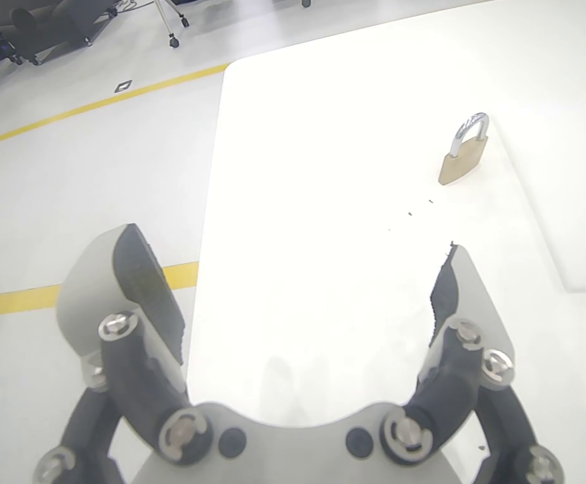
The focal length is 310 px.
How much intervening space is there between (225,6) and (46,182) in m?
2.244

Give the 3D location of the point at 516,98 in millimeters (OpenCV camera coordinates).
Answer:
(244, -156, 312)

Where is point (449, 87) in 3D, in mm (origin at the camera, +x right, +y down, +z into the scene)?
(185, -183, 344)

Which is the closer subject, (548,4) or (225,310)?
(225,310)

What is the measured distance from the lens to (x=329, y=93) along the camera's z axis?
1.280ft

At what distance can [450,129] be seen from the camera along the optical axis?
1.023 ft

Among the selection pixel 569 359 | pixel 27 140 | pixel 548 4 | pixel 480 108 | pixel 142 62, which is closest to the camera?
pixel 569 359

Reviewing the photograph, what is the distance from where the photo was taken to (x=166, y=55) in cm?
249.5

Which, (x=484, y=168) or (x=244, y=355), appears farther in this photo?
(x=484, y=168)

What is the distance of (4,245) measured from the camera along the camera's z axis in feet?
5.460

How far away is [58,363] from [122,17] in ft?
13.567

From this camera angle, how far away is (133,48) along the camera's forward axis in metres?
2.815

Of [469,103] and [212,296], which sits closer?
[212,296]

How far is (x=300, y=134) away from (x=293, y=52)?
0.197 metres

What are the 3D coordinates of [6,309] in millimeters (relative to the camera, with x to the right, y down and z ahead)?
(-1344, 317, 1401)

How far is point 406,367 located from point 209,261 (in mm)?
198

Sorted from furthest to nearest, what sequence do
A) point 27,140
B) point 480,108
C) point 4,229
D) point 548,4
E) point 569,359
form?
point 27,140 > point 4,229 > point 548,4 > point 480,108 > point 569,359

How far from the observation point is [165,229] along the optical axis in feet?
4.548

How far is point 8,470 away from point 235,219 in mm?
1399

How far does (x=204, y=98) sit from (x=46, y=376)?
1.686 meters

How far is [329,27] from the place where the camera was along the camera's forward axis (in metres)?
2.007

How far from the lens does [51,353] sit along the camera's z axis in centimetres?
121.1

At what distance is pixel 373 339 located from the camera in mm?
229
